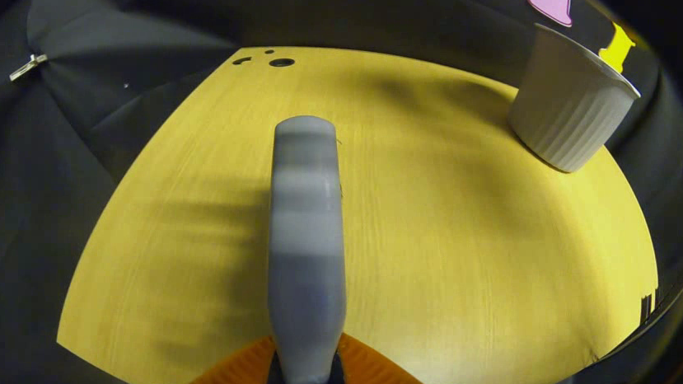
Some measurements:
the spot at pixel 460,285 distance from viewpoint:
21.3 cm
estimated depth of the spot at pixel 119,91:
36.8 cm
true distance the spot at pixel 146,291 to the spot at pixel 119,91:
49.5 cm
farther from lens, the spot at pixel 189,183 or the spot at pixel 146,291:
the spot at pixel 189,183
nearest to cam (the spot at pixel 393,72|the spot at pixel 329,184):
the spot at pixel 329,184
